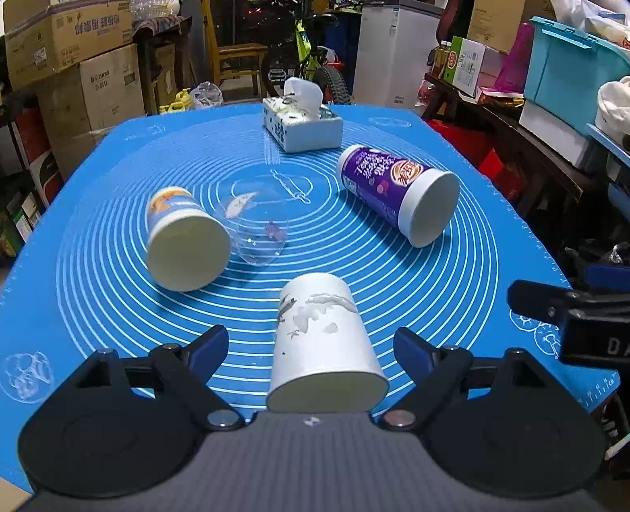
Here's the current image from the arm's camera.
camera depth of the blue mat at (473, 277): 266 mm
the white cup at (324, 341) ↔ the blue mat at (473, 277) distance: 212 mm
Euclidean distance the orange-and-blue cup at (183, 237) to the surface at (137, 236): 116 mm
more distant of the tissue box at (302, 124) / the white cup at (324, 341): The tissue box
the orange-and-blue cup at (183, 237) depth value: 203 mm
